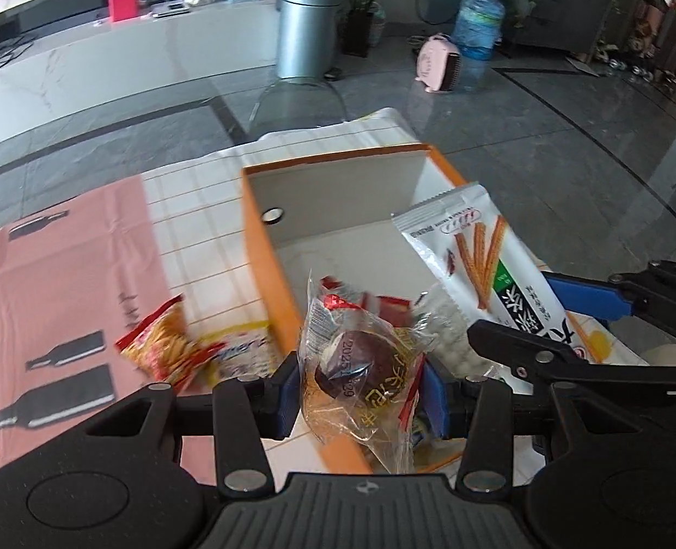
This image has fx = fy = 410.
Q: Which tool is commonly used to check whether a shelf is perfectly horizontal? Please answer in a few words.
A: A spirit level
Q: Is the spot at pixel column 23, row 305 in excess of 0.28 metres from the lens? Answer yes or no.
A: Yes
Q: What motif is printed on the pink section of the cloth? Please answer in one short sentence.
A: The pink section is printed with dark bottle shapes.
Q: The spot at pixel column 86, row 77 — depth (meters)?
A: 1.25 metres
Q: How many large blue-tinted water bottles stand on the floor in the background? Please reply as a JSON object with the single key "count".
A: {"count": 1}
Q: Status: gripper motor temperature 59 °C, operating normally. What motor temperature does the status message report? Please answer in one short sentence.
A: The reported gripper motor temperature is 59 °C.
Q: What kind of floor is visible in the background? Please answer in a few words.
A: A grey tiled floor
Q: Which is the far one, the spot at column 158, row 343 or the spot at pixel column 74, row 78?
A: The spot at pixel column 74, row 78
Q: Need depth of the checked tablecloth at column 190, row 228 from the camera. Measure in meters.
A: 0.46 metres
